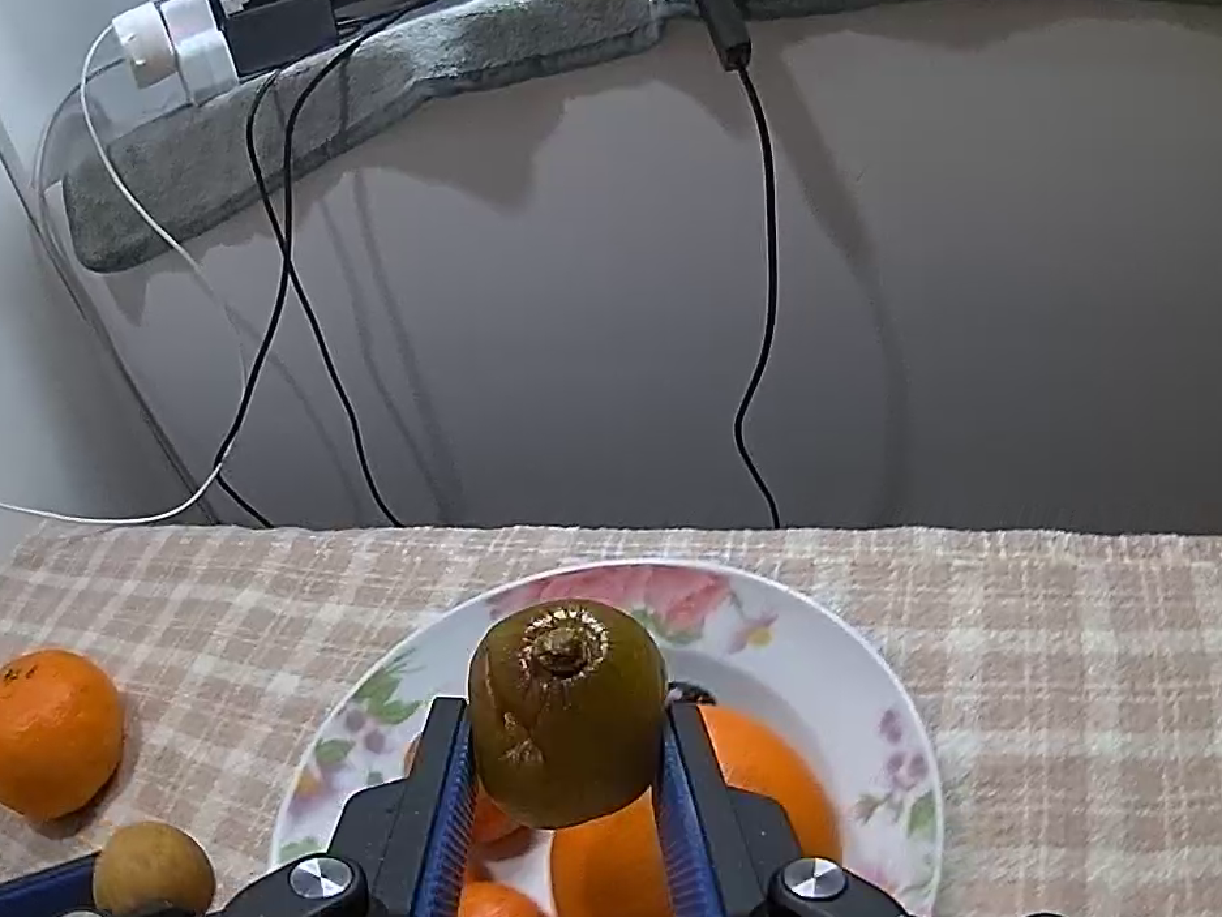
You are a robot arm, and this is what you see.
Before I do anything, I need to know how wide the wrinkled olive-green round fruit at pixel (567, 678) is. Measure in mm. Number only. Answer: 27
What's the range from the camera to the wrinkled olive-green round fruit at pixel (567, 678)? Measure in mm. Number only. Answer: 105
What is the true 3D distance from the wrinkled olive-green round fruit at pixel (567, 678) to the tan-brown round fruit at pixel (148, 868)? Measure in mm. Number only. Answer: 105
